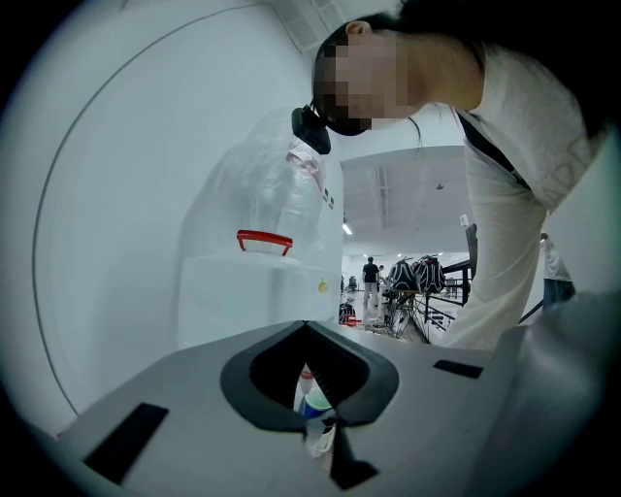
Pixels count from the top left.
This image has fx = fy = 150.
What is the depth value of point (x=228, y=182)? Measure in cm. 29.0
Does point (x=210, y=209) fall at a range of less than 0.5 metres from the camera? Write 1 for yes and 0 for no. 1
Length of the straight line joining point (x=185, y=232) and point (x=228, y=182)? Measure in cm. 14.8
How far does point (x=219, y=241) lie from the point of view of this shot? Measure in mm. 286
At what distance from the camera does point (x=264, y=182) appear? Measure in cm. 29.7
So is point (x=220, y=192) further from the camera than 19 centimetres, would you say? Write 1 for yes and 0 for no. 1
